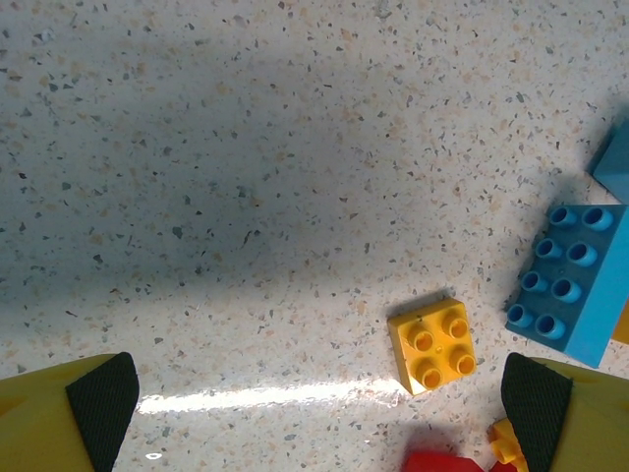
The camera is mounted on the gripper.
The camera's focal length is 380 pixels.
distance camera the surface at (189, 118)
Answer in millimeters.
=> 136 millimeters
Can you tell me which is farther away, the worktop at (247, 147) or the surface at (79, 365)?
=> the worktop at (247, 147)
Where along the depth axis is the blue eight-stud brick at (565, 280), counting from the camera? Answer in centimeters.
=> 15.4 centimeters
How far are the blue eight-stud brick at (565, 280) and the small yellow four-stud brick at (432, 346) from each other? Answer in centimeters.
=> 6.1 centimeters
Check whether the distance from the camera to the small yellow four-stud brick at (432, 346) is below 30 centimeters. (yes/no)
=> yes
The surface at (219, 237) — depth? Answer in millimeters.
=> 141 millimeters
